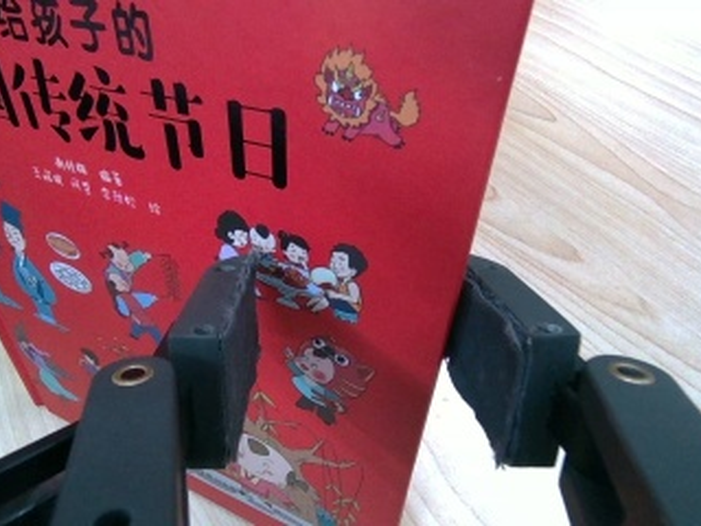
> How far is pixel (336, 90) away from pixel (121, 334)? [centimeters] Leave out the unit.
12.1
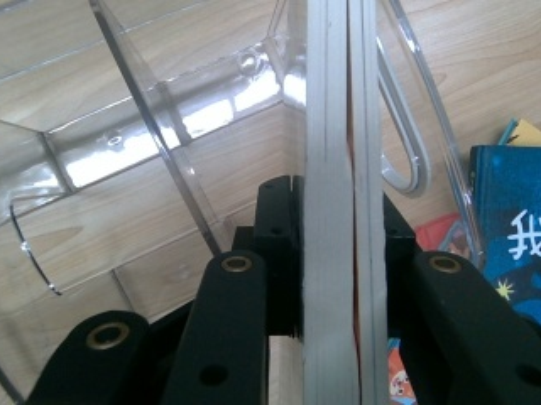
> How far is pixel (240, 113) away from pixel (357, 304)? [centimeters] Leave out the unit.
19.9
